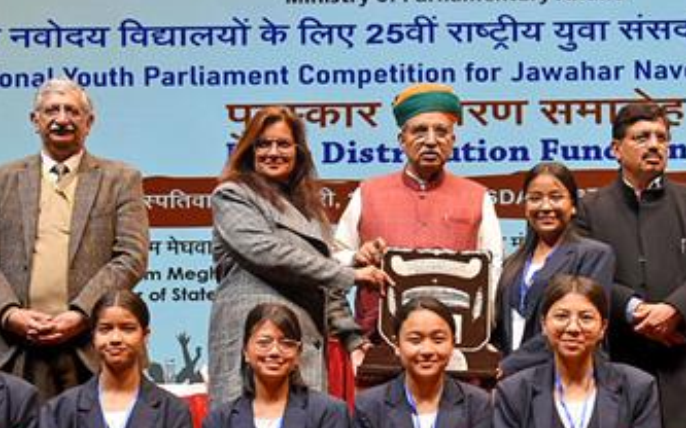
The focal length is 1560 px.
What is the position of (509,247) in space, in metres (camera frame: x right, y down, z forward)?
(0.78, 0.16, 7.30)

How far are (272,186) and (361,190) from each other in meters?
0.33

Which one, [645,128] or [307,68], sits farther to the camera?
[307,68]

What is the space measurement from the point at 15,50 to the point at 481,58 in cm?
224

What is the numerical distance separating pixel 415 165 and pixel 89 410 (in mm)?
1152

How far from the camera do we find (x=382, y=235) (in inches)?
173

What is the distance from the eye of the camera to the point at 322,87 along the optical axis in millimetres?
7482

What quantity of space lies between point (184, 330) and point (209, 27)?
1.45m

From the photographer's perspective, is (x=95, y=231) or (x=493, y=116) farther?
(x=493, y=116)

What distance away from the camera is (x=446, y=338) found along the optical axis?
3.91m

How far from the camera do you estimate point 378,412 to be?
3913mm

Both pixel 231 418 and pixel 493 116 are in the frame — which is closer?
pixel 231 418

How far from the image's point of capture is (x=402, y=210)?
4.38 meters

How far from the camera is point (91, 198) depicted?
4.38 meters

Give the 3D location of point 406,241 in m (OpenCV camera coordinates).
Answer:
(0.18, 0.08, 4.36)

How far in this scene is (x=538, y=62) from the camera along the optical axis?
735 centimetres

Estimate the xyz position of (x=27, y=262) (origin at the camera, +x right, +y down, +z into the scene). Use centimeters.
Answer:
(-86, 13, 434)

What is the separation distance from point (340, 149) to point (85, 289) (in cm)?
336

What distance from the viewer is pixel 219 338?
4.20 meters

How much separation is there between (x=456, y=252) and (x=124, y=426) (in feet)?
3.29

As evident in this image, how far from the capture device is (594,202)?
4.53 m
